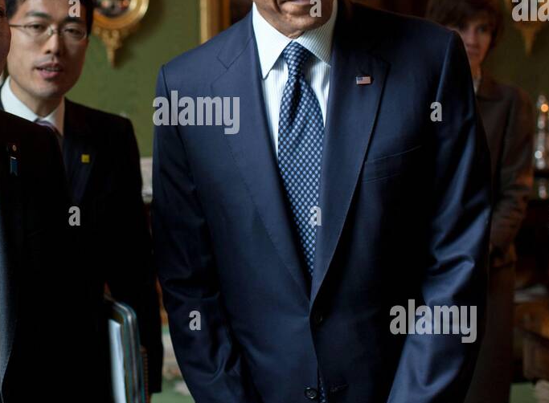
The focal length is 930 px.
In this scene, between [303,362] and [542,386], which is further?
[542,386]

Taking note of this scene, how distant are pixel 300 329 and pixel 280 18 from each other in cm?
65

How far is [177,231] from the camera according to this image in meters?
2.05

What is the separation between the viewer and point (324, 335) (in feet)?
6.40

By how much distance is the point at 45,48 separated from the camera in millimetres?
2740

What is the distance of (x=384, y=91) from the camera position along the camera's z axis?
194cm

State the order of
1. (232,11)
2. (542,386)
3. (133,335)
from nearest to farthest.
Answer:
(133,335) → (542,386) → (232,11)

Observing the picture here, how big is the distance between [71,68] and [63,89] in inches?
2.9

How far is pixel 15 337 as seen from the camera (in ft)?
5.35

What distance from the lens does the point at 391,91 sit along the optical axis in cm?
194

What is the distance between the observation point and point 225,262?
2.02 metres

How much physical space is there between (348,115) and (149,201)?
4.82m

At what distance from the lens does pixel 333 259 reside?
191 centimetres

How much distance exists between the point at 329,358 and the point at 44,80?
1320mm

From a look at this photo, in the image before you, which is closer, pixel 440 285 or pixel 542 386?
pixel 440 285

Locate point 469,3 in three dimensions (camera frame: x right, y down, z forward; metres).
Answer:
(0.79, -0.81, 3.83)

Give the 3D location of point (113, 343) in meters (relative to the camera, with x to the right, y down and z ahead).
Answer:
(-0.34, 0.30, 1.94)

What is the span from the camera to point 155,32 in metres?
7.59

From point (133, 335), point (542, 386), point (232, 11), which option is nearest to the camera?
point (133, 335)

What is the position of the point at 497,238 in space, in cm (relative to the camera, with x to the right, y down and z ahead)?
(86, 14, 369)

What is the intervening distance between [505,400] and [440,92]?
6.95 feet

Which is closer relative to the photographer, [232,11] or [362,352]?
[362,352]

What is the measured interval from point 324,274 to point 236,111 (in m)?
0.39
